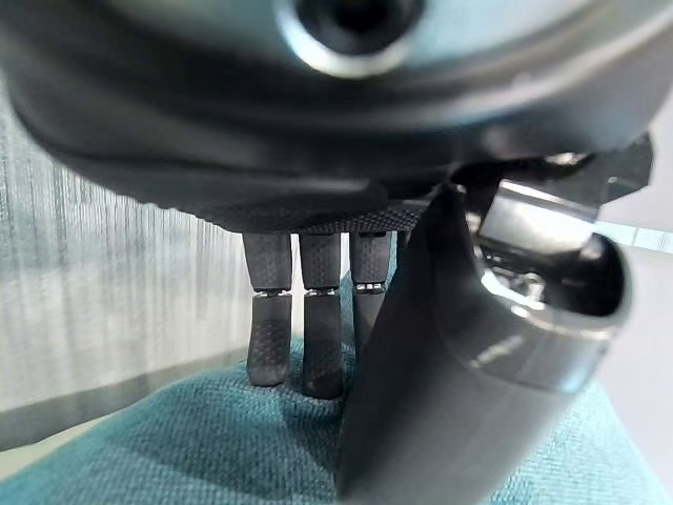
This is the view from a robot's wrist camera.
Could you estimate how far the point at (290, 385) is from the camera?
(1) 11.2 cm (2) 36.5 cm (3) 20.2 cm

(1) 11.2 cm

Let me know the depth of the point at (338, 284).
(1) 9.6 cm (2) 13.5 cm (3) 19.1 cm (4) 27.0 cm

(2) 13.5 cm

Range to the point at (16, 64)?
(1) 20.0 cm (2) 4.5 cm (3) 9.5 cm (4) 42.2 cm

(2) 4.5 cm

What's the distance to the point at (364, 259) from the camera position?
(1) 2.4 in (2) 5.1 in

(2) 5.1 in

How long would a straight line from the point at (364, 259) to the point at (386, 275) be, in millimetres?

12 mm

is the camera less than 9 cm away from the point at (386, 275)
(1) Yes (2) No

(2) No

